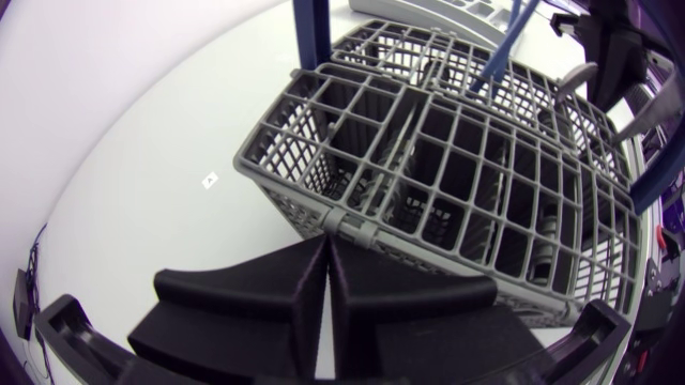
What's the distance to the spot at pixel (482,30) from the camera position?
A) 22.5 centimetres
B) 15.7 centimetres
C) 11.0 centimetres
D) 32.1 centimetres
D) 32.1 centimetres
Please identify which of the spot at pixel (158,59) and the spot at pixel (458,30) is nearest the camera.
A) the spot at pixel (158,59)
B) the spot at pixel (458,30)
B) the spot at pixel (458,30)
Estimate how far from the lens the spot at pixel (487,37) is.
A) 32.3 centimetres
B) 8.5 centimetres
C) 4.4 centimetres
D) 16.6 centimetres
A) 32.3 centimetres
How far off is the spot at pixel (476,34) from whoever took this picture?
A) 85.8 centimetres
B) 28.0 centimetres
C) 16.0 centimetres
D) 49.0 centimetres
B) 28.0 centimetres
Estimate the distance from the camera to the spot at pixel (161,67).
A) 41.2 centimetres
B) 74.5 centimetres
A) 41.2 centimetres
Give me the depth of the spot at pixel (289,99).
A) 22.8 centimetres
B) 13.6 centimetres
B) 13.6 centimetres
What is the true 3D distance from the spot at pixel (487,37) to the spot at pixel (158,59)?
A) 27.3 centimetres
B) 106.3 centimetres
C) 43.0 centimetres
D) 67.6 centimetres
D) 67.6 centimetres
